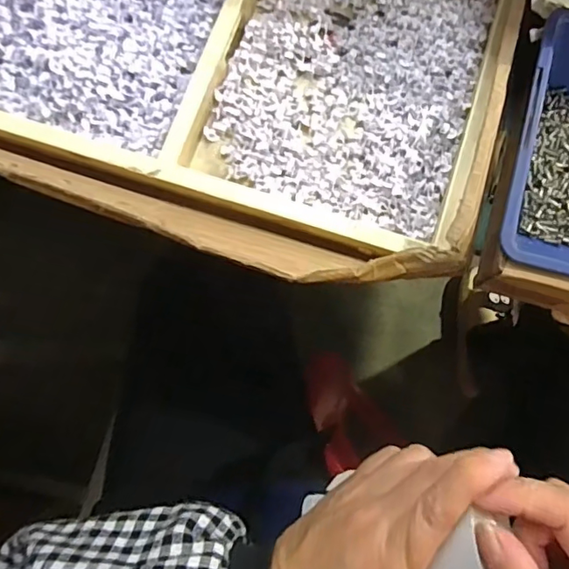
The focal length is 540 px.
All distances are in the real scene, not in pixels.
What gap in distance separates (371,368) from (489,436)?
0.243 meters

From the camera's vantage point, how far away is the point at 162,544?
289mm

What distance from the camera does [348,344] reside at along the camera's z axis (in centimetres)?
102.8

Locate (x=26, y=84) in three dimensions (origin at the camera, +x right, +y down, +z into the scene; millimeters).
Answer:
(-137, -113, 318)

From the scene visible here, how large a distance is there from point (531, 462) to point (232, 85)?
2.676ft

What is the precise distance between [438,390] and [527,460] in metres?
0.195

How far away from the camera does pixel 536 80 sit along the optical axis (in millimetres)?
247

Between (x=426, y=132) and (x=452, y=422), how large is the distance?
0.782 meters

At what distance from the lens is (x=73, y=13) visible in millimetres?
312

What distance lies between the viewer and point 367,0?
1.034 ft

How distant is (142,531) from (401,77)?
279mm

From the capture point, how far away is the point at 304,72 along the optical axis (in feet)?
1.042

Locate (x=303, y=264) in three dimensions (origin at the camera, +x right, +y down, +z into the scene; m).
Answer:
(0.013, -0.013, 0.297)

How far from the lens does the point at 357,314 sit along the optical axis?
1029 millimetres

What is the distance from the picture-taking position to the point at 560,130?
0.291 meters

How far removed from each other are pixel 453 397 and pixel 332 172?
2.550 feet

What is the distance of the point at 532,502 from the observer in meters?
0.227

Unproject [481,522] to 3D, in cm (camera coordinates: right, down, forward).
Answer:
(8.8, 10.3, 23.8)
